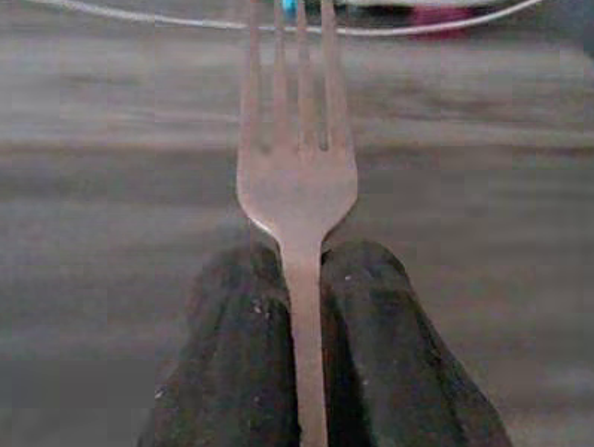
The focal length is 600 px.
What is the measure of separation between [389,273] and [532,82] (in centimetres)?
34.5

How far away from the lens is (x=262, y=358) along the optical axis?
0.217ft

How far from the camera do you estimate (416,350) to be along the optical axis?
0.223ft

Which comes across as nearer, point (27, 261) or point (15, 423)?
point (15, 423)

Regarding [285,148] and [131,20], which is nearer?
[285,148]

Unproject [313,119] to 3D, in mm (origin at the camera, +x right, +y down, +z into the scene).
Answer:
(3, -22, 130)

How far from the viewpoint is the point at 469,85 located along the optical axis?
14.69 inches

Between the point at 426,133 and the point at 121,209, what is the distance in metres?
0.160

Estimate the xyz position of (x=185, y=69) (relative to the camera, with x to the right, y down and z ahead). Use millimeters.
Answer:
(-66, -91, 353)

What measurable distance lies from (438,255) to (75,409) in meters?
0.138

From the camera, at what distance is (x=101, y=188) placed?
23.9cm

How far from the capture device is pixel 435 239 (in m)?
0.236

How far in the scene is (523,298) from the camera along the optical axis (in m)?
0.213

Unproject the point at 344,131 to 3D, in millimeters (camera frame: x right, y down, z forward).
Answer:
(10, -19, 127)

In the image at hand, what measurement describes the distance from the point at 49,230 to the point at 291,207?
0.443 ft

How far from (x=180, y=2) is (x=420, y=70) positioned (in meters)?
0.194

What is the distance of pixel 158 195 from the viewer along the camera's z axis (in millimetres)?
240

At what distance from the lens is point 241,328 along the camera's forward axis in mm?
70

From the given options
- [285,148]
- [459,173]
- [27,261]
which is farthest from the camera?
[459,173]

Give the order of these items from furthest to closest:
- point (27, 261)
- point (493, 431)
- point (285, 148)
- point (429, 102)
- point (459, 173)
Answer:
1. point (429, 102)
2. point (459, 173)
3. point (27, 261)
4. point (285, 148)
5. point (493, 431)

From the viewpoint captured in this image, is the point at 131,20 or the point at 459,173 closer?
the point at 459,173

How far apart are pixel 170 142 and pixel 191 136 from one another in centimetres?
1.1

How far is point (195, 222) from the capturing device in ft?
0.746
